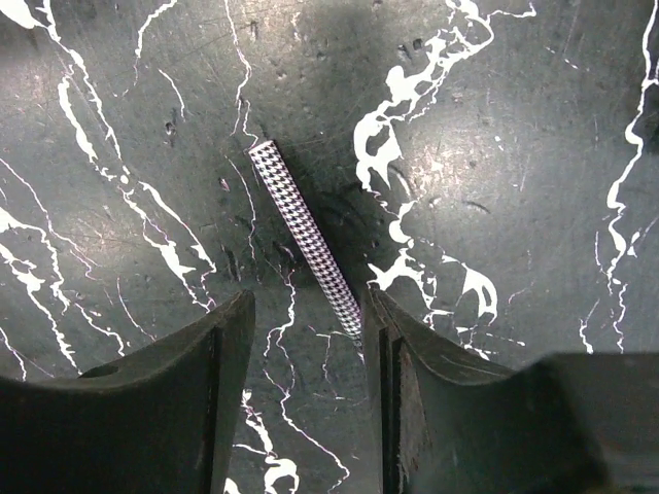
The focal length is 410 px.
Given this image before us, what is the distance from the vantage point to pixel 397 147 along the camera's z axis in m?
0.141

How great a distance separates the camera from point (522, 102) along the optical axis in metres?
0.133

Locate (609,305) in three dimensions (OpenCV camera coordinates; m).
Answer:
(0.117, 0.023, 0.168)

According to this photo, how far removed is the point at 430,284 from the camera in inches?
6.54

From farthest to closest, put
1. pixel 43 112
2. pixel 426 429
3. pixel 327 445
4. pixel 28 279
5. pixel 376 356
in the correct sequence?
pixel 327 445 > pixel 28 279 > pixel 43 112 > pixel 376 356 > pixel 426 429

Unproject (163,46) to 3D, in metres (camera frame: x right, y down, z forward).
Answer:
(-0.053, -0.065, 0.128)

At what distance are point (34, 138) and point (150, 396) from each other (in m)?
0.130

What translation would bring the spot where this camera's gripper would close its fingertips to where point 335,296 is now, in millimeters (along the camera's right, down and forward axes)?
(10, 2, 18)

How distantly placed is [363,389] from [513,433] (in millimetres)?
158

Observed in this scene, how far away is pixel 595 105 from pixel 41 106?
0.187 meters

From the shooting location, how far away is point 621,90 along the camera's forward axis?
0.130m

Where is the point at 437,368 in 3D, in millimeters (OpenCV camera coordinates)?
(19, 21, 73)

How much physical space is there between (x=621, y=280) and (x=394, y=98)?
11.9 centimetres

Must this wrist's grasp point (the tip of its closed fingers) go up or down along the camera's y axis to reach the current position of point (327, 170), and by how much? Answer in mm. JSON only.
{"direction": "up", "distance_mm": 46}

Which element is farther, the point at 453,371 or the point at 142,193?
the point at 142,193

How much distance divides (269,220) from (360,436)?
0.128 m

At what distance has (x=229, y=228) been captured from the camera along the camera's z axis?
15.7cm

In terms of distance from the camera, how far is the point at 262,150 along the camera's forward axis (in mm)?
141

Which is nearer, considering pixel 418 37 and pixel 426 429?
pixel 426 429

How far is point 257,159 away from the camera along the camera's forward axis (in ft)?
0.466

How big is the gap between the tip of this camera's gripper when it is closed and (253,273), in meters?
0.030

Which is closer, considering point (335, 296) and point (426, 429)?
point (426, 429)

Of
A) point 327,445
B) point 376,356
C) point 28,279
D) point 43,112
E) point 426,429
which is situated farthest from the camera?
point 327,445

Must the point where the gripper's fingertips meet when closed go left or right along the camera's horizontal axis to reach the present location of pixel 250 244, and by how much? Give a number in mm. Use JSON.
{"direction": "left", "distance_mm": 23}

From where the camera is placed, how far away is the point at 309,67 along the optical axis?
13.0cm

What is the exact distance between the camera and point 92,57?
0.130 m

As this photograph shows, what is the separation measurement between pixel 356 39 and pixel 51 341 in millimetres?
185
